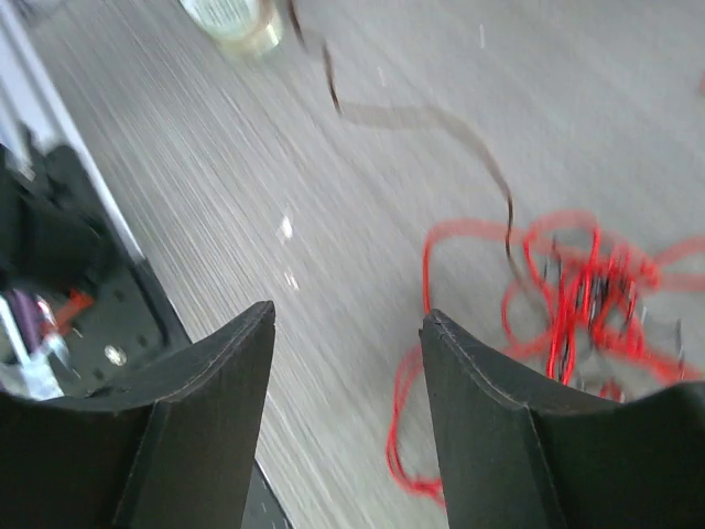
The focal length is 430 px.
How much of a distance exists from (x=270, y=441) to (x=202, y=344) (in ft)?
0.633

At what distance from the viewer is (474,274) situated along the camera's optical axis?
0.264 m

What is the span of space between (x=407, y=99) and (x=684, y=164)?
17.2 centimetres

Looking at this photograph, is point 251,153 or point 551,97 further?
point 251,153

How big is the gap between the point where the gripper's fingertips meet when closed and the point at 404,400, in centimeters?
13.1

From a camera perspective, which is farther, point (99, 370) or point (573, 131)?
point (99, 370)

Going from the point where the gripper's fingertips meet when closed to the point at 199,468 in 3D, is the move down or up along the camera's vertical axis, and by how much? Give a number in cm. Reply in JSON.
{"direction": "down", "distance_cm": 2.0}

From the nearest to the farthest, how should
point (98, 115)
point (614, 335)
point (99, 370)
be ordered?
1. point (614, 335)
2. point (99, 370)
3. point (98, 115)

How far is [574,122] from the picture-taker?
26.7cm

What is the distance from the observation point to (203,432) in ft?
0.267

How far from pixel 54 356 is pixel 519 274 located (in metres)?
0.327

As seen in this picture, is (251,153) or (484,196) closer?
(484,196)

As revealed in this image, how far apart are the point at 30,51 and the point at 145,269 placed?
0.247 meters

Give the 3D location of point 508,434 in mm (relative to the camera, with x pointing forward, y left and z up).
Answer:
(68, -24, -27)

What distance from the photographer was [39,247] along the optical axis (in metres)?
0.260

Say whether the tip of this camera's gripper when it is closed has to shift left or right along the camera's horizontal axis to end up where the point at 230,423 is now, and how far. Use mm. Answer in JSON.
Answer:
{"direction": "left", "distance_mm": 26}

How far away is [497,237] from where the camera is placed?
0.868 ft

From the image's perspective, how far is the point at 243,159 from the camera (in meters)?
0.314

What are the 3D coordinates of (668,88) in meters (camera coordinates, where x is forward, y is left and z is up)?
(0.259, -0.190, 0.106)

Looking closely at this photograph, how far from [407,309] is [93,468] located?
0.226 m

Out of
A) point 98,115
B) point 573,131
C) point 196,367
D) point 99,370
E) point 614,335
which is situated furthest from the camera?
point 98,115

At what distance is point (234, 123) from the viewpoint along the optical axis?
0.321 m

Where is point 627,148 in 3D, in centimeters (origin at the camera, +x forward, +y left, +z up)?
(25.7, -16.5, 7.0)

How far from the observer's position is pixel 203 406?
0.266ft

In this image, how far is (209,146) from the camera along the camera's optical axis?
1.058 feet

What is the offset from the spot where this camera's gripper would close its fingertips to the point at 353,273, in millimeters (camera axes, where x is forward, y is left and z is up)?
(131, -2, 12)

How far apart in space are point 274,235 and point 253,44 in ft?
0.477
